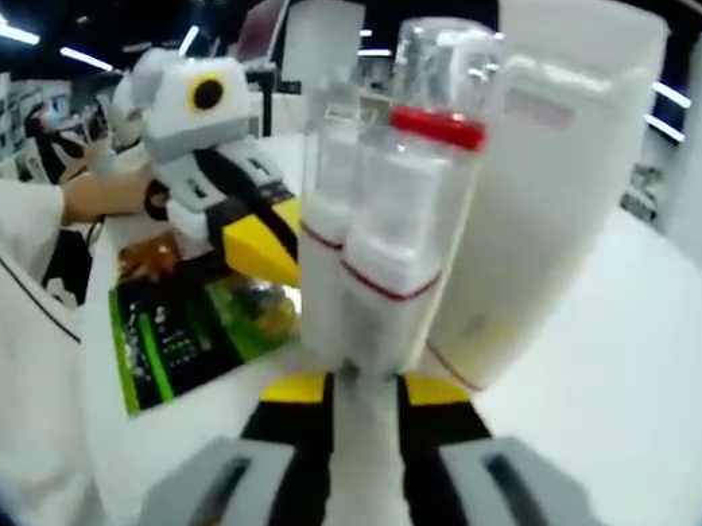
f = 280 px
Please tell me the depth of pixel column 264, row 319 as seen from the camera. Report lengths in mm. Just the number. 169
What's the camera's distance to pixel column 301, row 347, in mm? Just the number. 157
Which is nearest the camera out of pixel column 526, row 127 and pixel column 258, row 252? pixel column 526, row 127
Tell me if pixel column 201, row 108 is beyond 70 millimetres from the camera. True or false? True
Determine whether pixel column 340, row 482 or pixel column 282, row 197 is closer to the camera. pixel column 340, row 482
